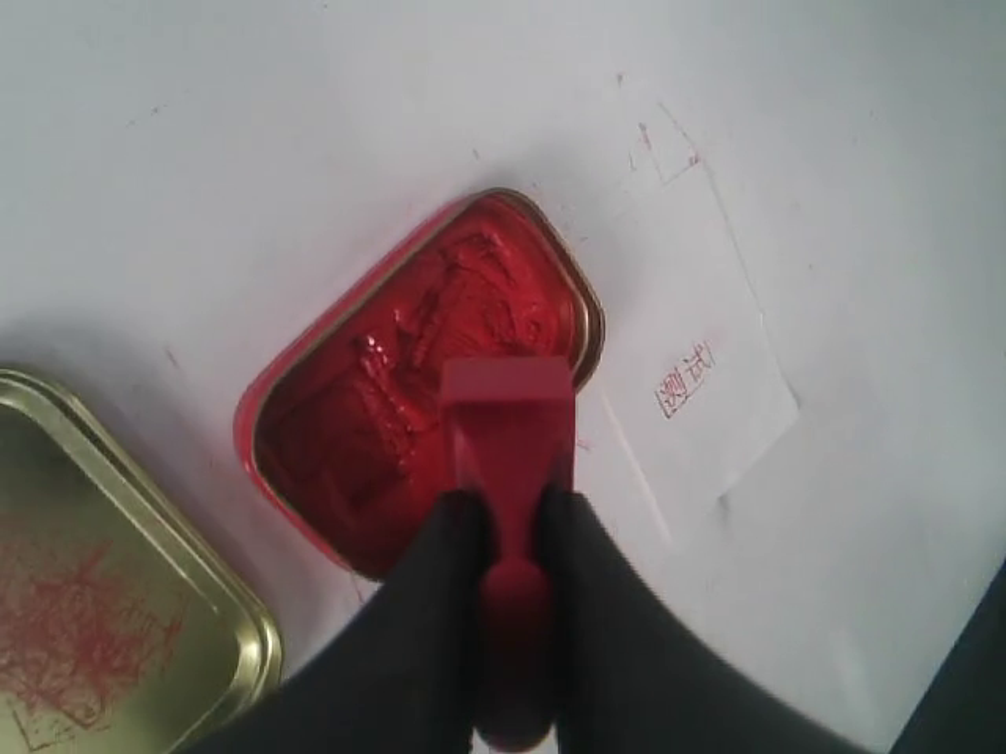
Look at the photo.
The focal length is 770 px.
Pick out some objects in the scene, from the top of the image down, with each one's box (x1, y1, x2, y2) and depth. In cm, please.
- white paper: [577, 152, 797, 573]; 35.5 cm
- red ink pad: [234, 190, 604, 578]; 24.7 cm
- gold metal tin lid: [0, 368, 281, 754]; 22.0 cm

